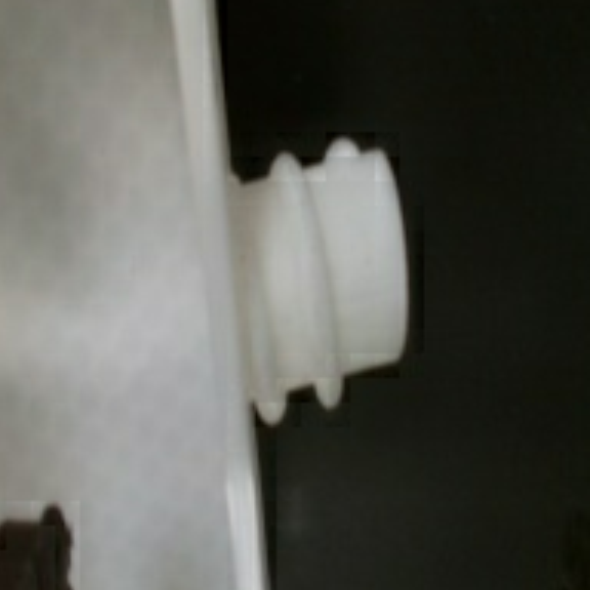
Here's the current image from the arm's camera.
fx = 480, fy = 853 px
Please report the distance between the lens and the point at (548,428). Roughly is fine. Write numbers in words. Thirteen centimetres
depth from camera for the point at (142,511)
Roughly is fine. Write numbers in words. Twelve centimetres
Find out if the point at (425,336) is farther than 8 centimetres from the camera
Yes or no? Yes
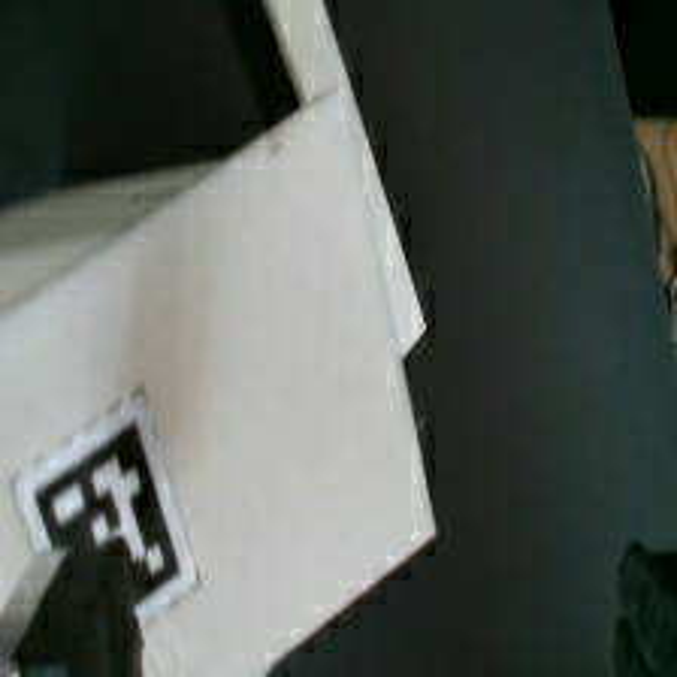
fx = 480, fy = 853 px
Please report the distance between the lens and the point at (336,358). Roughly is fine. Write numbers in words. Ten centimetres
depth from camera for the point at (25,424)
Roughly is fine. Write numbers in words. Nine centimetres
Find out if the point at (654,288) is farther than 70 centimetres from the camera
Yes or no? No
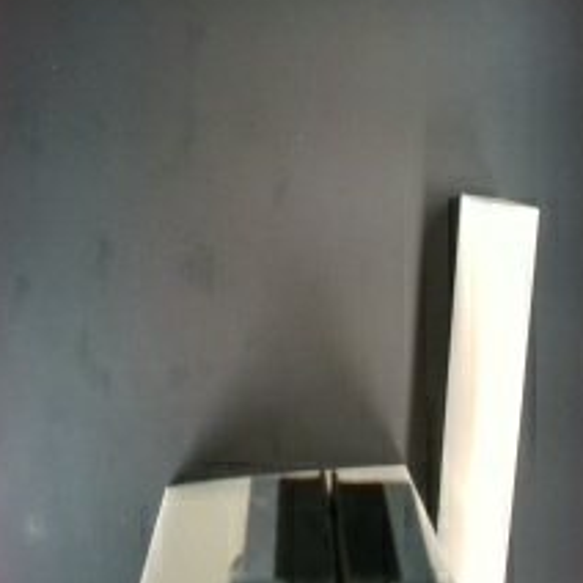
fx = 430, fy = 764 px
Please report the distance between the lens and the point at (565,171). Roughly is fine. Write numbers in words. Twenty-one centimetres
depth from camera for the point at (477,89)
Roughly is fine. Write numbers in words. Twenty centimetres
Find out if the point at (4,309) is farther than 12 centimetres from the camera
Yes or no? Yes
